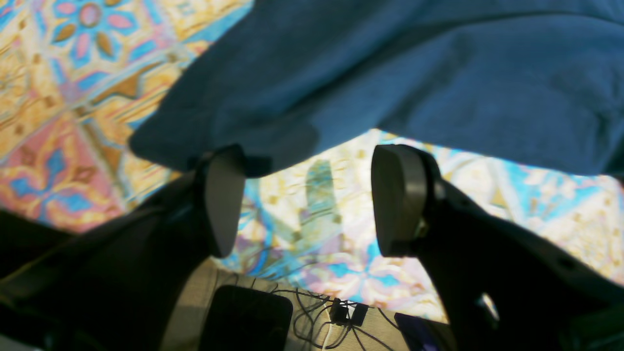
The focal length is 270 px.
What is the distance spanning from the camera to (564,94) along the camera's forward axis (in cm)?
20.5

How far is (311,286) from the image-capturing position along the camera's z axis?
21.4 cm

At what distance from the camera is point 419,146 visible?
0.678ft

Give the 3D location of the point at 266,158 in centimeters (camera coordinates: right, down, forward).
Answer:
(-3.7, -1.4, 19.5)

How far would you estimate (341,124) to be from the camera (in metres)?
0.194

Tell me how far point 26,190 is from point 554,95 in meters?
0.406

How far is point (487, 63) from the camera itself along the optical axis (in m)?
0.199

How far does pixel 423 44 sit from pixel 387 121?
0.060 metres

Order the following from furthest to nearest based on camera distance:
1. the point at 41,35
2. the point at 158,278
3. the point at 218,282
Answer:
the point at 218,282
the point at 41,35
the point at 158,278

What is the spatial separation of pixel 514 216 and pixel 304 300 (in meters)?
0.926

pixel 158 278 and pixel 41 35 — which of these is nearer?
pixel 158 278

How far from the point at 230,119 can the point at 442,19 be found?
0.566 feet

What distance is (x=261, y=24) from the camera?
0.618ft

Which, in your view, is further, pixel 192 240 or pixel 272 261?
pixel 272 261

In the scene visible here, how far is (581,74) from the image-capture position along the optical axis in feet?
0.671

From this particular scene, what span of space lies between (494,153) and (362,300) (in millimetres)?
159

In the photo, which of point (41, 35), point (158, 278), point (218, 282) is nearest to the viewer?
point (158, 278)

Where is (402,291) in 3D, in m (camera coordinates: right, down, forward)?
(0.071, 0.094, 0.219)

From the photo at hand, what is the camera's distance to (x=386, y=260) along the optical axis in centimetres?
21.5

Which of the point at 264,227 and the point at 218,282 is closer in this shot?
the point at 264,227

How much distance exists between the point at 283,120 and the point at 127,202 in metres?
0.131

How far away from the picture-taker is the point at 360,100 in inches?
7.56

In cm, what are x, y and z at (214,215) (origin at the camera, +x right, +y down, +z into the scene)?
(-3.4, 1.3, 8.8)
